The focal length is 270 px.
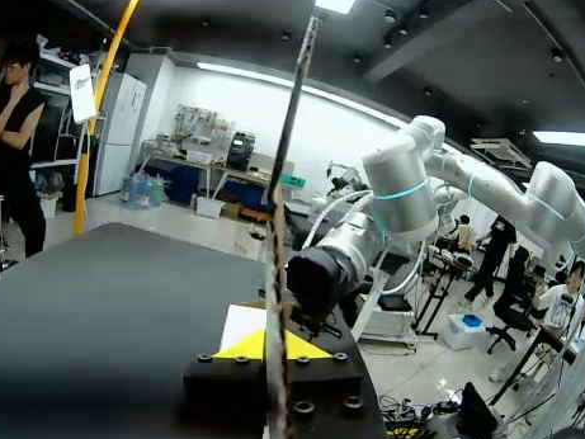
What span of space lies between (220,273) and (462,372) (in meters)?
2.201

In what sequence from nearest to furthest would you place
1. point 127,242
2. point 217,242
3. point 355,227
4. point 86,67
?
1. point 355,227
2. point 127,242
3. point 86,67
4. point 217,242

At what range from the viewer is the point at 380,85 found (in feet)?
14.355

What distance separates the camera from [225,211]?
4.287 meters

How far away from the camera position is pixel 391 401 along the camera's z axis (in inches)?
48.26

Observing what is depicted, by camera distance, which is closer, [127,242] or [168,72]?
[127,242]

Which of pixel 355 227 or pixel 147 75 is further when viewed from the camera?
pixel 147 75

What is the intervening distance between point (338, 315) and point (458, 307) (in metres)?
3.622

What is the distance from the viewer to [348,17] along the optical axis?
9.155ft

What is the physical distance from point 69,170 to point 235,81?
337.4 centimetres

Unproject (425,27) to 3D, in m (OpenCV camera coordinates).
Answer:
(1.450, -2.056, 2.042)

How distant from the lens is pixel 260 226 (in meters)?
4.292

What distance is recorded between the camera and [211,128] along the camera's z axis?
4.697 meters

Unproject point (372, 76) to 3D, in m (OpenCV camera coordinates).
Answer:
(1.392, -2.443, 3.982)

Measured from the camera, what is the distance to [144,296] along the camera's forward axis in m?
0.407

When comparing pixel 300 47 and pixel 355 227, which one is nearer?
pixel 355 227

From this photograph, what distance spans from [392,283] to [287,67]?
3987mm

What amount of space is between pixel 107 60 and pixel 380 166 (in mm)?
1063

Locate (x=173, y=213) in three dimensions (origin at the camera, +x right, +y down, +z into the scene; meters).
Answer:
(-1.751, -0.100, 3.680)

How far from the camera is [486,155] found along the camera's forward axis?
172.66 inches

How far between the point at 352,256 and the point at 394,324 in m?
1.653

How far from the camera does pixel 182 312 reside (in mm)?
405

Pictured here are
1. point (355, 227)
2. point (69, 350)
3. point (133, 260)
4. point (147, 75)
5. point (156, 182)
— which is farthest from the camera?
point (147, 75)
